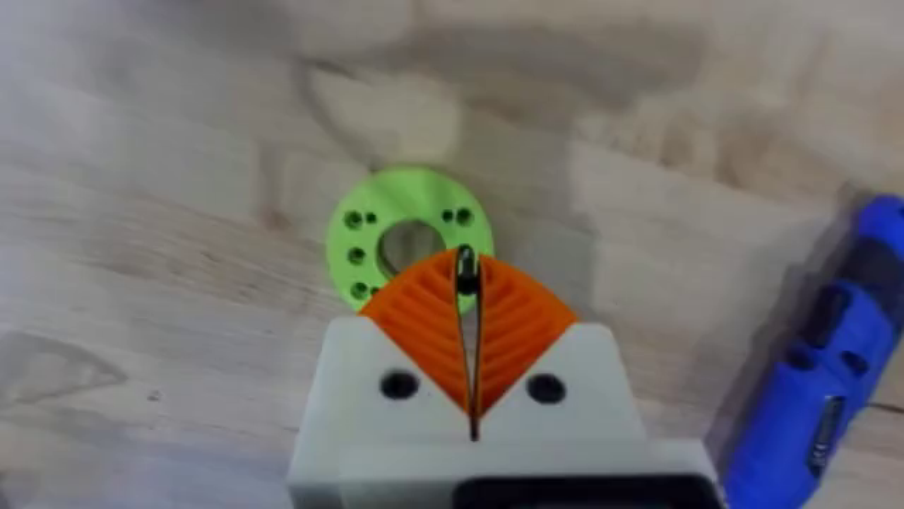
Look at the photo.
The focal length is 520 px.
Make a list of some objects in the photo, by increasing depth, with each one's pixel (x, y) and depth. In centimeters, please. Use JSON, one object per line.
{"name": "green plastic ring", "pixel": [390, 197], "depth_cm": 28.5}
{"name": "blue electric screwdriver", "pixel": [835, 362], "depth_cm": 31.7}

